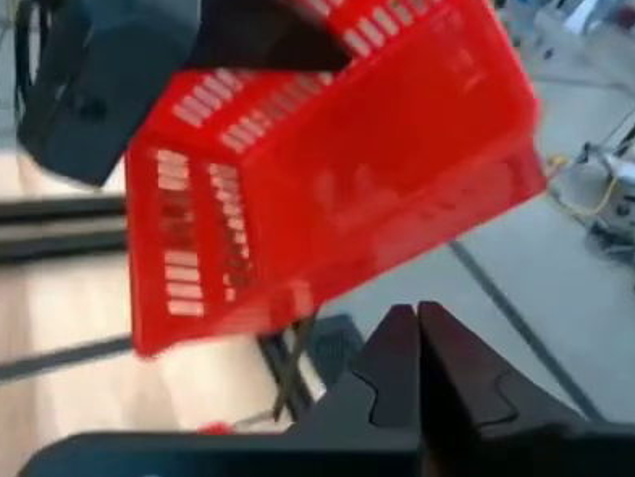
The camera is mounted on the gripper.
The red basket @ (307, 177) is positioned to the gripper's left.
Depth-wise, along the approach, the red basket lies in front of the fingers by 5.3 inches.
